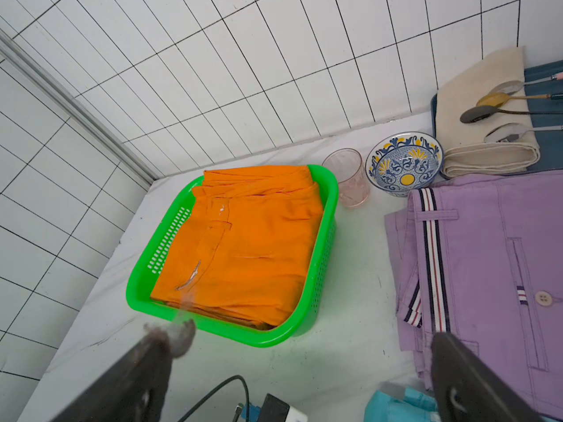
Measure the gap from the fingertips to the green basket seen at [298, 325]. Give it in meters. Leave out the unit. 0.277
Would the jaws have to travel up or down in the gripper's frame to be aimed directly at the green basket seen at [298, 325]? down
